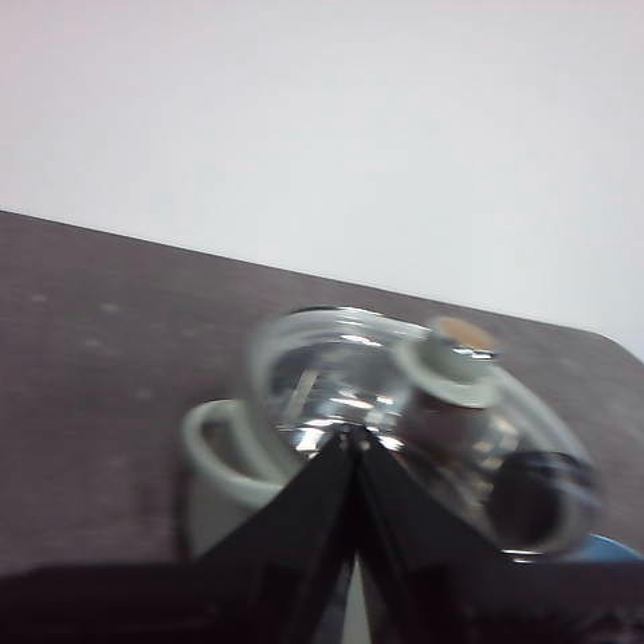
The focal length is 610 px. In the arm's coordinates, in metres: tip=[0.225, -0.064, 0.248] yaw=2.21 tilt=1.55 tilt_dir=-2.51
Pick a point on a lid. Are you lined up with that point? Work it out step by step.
Lid: pixel (344, 377)
Spot straight below the gripper: below the picture
Gap right in the picture ~ 0.042 m
Gap up in the picture ~ 0.299 m
Picture right, in the arm's axes = (cos(yaw), sin(yaw)) = (cos(2.21), sin(2.21)) = (-0.597, 0.803)
Picture up, in the arm's axes = (-sin(yaw), cos(yaw)) = (-0.803, -0.597)
Move = gap right * picture right + gap up * picture up = 0.042 * (-0.597, 0.803) + 0.299 * (-0.803, -0.597) = (-0.265, -0.145) m
Goal = tip + move = (0.225, -0.064) + (-0.265, -0.145) = (-0.040, -0.209) m
Length of the move = sqrt((-0.265)**2 + (-0.145)**2) = 0.302 m
Lined up (within 0.02 m)? 0.302 >= 0.02, so no
